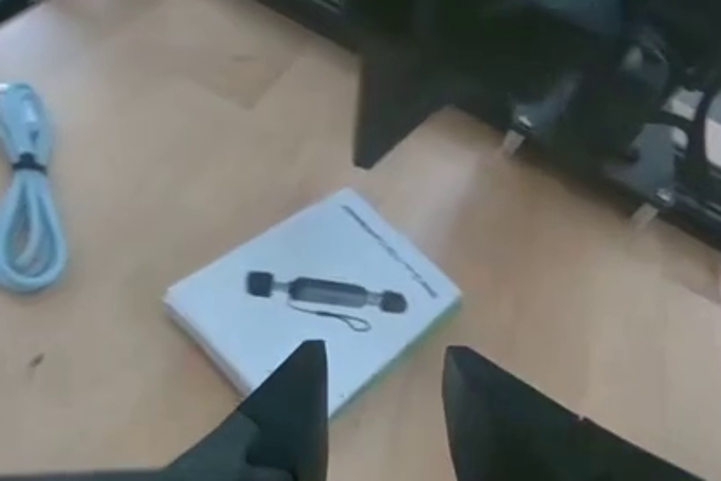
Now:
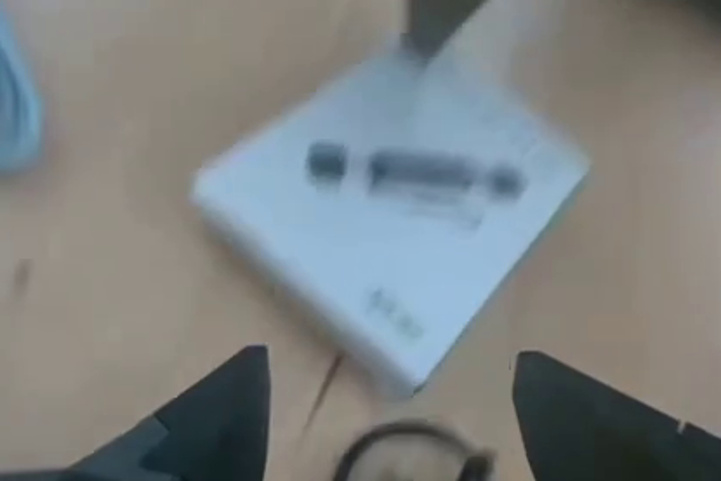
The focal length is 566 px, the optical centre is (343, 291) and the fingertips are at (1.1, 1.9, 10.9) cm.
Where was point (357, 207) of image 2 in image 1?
[278, 315]
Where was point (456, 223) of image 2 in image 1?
[350, 329]
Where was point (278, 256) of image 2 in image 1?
[220, 346]
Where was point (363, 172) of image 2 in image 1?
[285, 293]
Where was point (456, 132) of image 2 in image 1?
[358, 265]
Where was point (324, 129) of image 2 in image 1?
[259, 259]
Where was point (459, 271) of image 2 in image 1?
[349, 363]
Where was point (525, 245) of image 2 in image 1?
[405, 345]
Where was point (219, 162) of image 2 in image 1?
[182, 281]
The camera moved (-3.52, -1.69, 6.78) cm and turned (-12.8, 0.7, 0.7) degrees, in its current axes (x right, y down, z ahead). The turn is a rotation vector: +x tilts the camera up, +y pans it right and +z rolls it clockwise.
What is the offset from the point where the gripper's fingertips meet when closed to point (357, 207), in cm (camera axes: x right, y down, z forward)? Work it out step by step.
Same point in image 1: (278, 315)
Lens distortion: small
Corrected for the turn = (278, 315) rotated by (12.8, -0.7, -0.7) degrees = (269, 188)
Disparity in x = 269 − 357 = -88 px
Pixels from centre = 269 − 343 = -74 px
Depth = (focal length × move right − pixels from centre × move ahead) ÷ disparity = (566 × (-3.52) − (-74) × 6.78) ÷ (-88) = (-1992.32 − (-501.72)) ÷ (-88) = -1490.6 ÷ (-88) = 16.9 cm
Right of the camera = (x − centre x) × depth ÷ focal length = (357 − 343) × 16.9 ÷ 566 = 0.4 cm
Down from the camera = (y − centre y) × depth ÷ focal length = (207 − 291) × 16.9 ÷ 566 = -2.5 cm
Offset = (right, down, depth) − fingertips = (0.4, -2.5, 16.9) − (1.1, 1.9, 10.9) = (-0.7, -4.4, 6.0) cm
Would the fingertips close on that exact spot? no
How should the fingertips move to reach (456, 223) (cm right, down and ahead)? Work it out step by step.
Same point in image 1: (350, 329)
Lens distortion: small
Corrected for the turn = (350, 329) rotated by (12.8, -0.7, -0.7) degrees = (343, 202)
Disparity in x = 343 − 456 = -113 px
Pixels from centre = 343 − 343 = 0 px
Depth = (focal length × move right − pixels from centre × move ahead) ÷ disparity = (566 × (-3.52) − 0 × 6.78) ÷ (-113) = (-1992.32 − 0) ÷ (-113) = -1992.32 ÷ (-113) = 17.6 cm
Right of the camera = (x − centre x) × depth ÷ focal length = (456 − 343) × 17.6 ÷ 566 = 3.5 cm
Down from the camera = (y − centre y) × depth ÷ focal length = (223 − 291) × 17.6 ÷ 566 = -2.1 cm
Offset = (right, down, depth) − fingertips = (3.5, -2.1, 17.6) − (1.1, 1.9, 10.9) = (2.4, -4.0, 6.7) cm
Would the fingertips close on that exact spot? no
